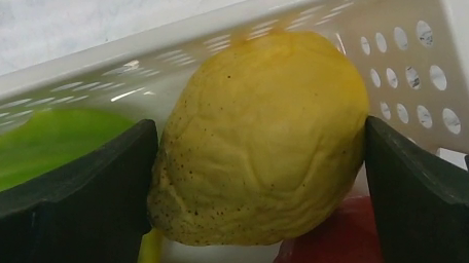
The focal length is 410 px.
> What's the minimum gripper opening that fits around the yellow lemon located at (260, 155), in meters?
0.064 meters
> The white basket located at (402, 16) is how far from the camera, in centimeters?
13.5 centimeters
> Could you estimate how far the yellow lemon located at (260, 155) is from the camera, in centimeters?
11.3 centimeters
